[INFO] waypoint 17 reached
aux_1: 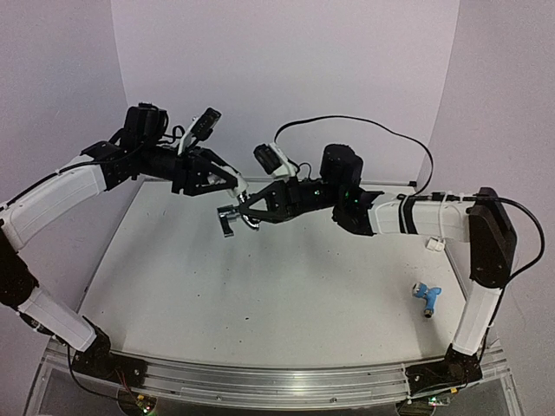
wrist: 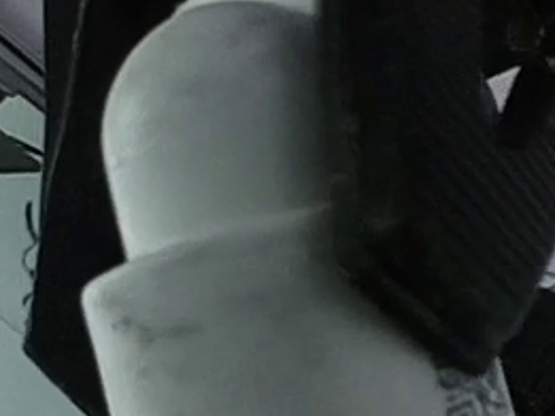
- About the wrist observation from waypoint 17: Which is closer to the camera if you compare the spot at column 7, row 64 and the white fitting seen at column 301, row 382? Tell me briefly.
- The white fitting seen at column 301, row 382.
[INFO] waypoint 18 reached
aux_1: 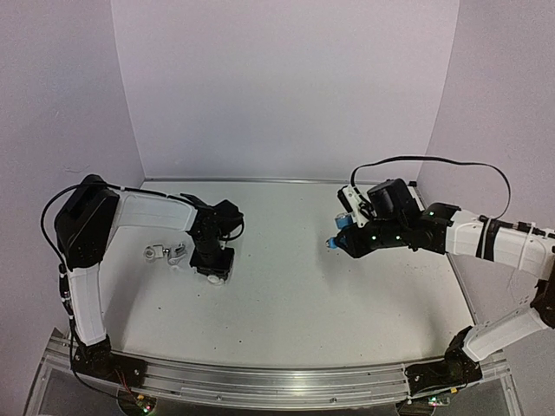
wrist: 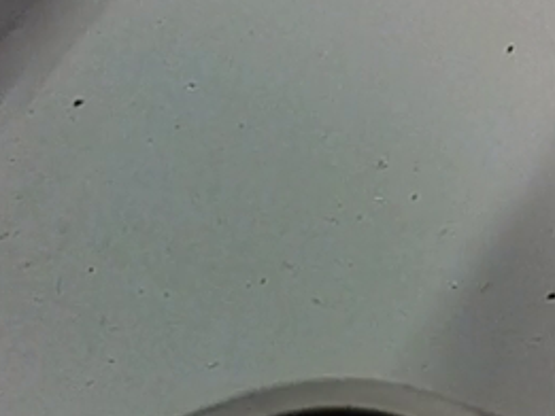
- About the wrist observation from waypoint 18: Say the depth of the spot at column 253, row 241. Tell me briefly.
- It's about 301 millimetres away.
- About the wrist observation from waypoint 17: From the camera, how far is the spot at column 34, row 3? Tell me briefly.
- It's 686 millimetres away.
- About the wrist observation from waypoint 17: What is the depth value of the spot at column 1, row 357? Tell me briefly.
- Estimated at 1917 millimetres.
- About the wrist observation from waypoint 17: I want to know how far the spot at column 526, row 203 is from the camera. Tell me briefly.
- Around 60 millimetres.
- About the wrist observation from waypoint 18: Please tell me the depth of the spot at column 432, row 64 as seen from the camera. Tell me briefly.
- Maybe 320 millimetres.
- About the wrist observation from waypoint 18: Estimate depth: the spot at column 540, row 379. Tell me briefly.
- About 257 millimetres.
